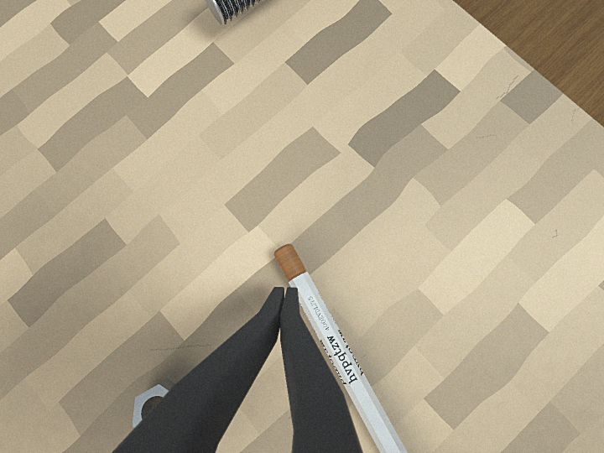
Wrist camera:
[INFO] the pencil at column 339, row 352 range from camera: 6.2 inches
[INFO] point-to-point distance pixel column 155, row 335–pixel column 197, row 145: 3.6 inches
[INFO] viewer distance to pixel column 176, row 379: 6.6 inches
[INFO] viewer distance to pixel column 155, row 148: 7.4 inches
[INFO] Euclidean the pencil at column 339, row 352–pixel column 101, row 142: 6.1 inches
